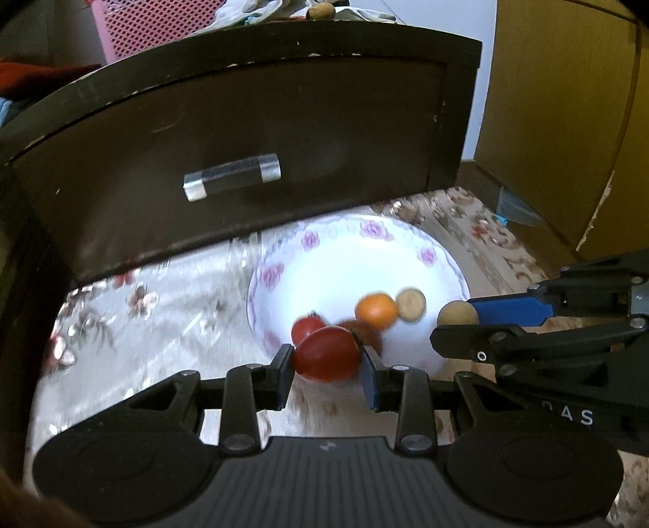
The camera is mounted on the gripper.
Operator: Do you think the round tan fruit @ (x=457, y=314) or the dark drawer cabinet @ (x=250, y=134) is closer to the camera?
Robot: the round tan fruit
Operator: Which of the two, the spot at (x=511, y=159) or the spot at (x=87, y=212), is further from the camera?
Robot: the spot at (x=511, y=159)
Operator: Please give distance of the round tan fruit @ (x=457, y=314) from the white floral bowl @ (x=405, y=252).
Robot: ~5.2 inches
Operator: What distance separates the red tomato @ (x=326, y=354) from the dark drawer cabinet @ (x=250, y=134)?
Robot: ~8.1 inches
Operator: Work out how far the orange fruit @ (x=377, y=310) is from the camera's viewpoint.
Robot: ~8.8 inches
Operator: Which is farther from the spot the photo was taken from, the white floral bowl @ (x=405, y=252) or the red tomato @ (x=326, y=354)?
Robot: the white floral bowl
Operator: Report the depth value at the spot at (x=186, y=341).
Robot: ~9.7 inches
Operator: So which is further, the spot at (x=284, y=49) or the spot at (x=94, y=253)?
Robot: the spot at (x=94, y=253)
